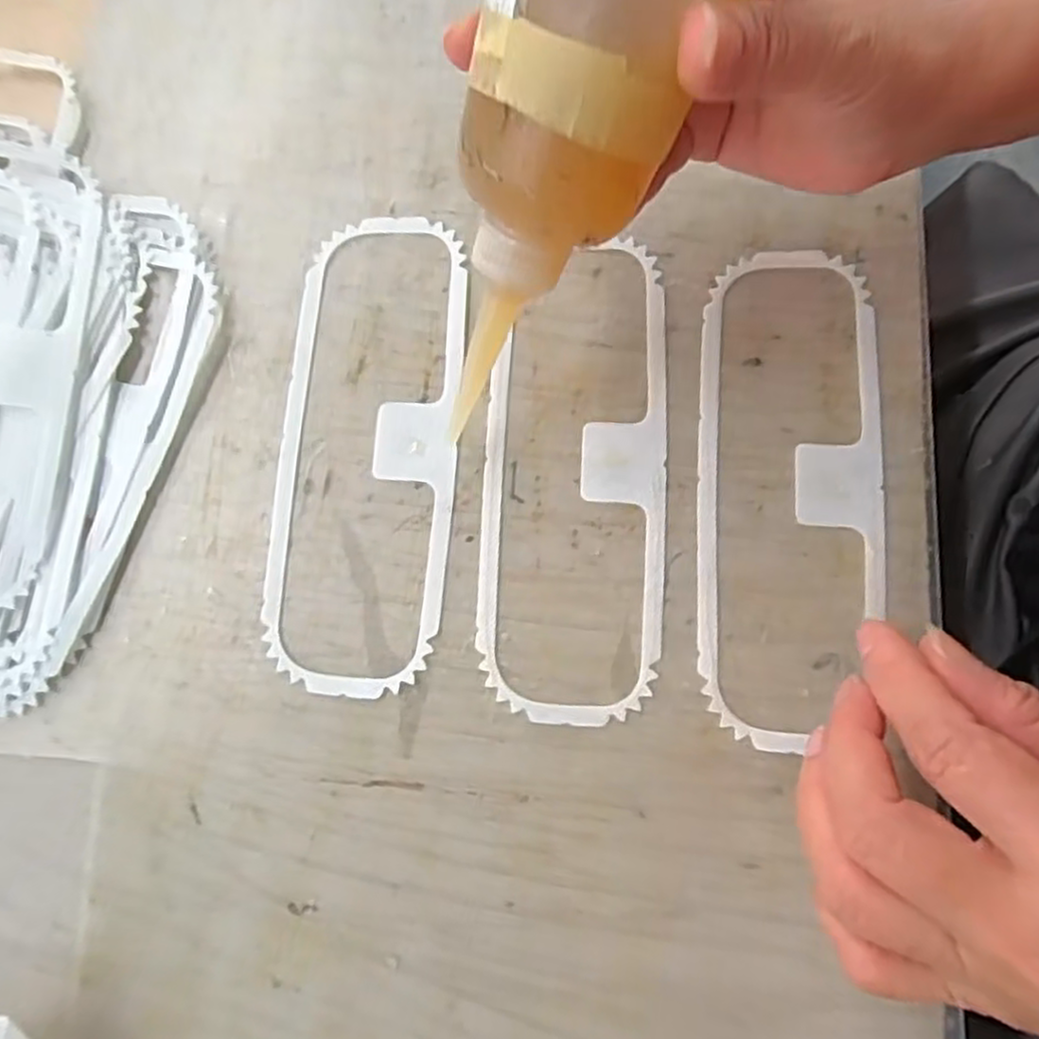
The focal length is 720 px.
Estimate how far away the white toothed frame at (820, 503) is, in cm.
27.5
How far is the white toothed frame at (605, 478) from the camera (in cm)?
27.8
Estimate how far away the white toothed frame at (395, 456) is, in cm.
28.4
